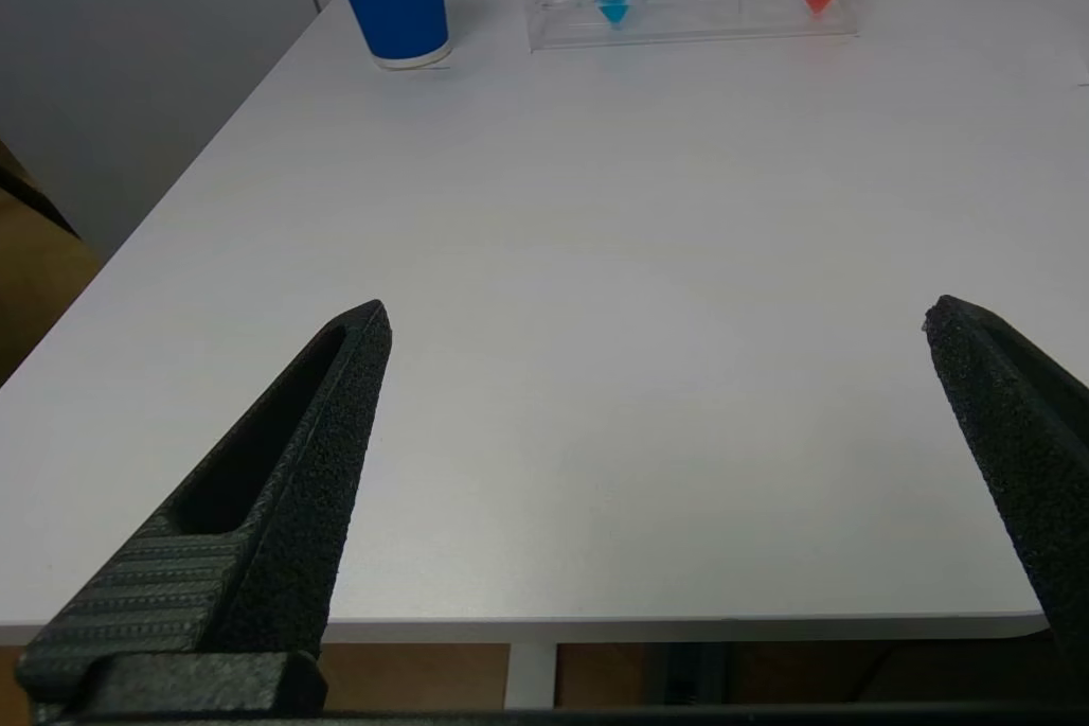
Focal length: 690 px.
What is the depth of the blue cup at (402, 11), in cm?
47.8
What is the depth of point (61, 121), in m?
0.792
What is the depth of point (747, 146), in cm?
40.5
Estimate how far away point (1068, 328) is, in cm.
29.0
